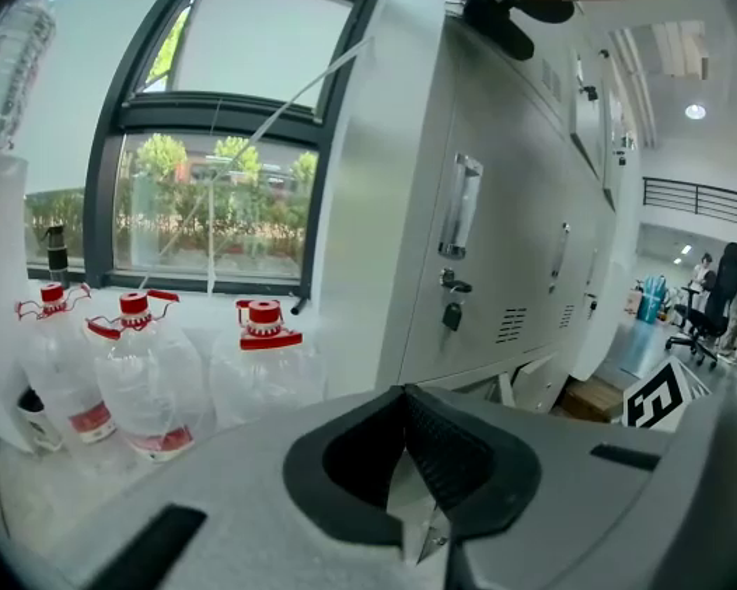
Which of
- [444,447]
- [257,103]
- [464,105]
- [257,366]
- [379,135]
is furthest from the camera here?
[257,103]

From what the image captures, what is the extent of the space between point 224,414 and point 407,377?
407mm

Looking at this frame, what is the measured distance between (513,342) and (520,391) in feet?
0.475

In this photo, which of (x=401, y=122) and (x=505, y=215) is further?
(x=505, y=215)

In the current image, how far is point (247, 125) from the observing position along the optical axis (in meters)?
0.580

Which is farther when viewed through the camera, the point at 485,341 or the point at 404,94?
the point at 485,341

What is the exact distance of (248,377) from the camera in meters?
0.366

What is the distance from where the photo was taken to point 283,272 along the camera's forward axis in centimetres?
82.4

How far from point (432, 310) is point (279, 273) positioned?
738mm

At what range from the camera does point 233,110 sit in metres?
0.539

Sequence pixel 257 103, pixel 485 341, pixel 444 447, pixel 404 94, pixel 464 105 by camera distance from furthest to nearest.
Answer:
pixel 257 103 → pixel 485 341 → pixel 404 94 → pixel 464 105 → pixel 444 447

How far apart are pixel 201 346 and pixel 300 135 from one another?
29.58 inches

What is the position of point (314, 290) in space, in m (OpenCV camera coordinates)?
(-0.203, -0.015, 0.792)

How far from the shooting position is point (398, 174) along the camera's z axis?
0.625 ft

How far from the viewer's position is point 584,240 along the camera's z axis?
0.346 meters

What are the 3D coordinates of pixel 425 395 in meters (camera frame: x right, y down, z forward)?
(0.026, 0.049, 0.095)

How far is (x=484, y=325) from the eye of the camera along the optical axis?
0.888ft

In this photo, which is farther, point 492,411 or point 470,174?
point 470,174

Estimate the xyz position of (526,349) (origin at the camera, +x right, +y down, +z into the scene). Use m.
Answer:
(0.315, 0.116, 0.355)

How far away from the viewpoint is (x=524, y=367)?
362 millimetres

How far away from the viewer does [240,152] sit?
1.381 feet

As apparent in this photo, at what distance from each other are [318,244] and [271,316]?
1.358 feet

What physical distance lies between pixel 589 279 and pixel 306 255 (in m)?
0.954
